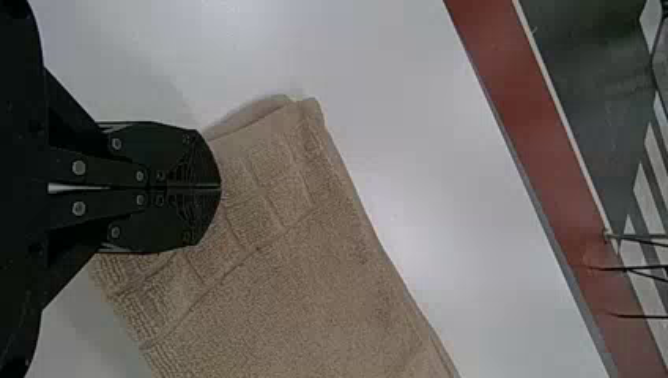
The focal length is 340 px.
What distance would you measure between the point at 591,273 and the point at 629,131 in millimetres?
2166

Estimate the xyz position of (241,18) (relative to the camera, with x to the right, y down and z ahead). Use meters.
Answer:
(-0.066, -0.121, 0.241)

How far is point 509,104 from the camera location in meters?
2.16

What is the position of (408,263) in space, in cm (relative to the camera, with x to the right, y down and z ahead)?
(6.7, 6.8, 30.4)

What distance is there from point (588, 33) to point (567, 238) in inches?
89.72

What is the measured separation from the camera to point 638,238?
2895mm

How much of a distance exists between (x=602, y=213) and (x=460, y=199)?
134.17 inches

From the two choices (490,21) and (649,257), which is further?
(649,257)

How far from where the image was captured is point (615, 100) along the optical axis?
142.40 inches

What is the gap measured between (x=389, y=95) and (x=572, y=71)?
3453 mm

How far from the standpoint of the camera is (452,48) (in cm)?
38.2

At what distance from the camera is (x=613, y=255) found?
2988 mm

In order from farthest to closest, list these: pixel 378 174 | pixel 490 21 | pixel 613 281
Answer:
pixel 613 281
pixel 490 21
pixel 378 174

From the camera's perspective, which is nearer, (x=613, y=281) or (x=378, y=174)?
(x=378, y=174)

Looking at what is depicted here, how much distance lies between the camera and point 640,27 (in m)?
4.75

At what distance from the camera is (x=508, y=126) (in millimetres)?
2115

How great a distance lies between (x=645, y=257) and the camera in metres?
3.42

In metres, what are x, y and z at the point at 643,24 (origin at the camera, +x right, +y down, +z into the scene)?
(4.491, -2.372, 4.919)

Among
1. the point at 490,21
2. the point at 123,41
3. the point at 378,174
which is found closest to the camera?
the point at 123,41

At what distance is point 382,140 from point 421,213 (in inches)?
3.10

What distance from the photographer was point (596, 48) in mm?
3453

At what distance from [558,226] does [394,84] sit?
102.03 inches

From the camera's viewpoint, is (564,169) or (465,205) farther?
(564,169)
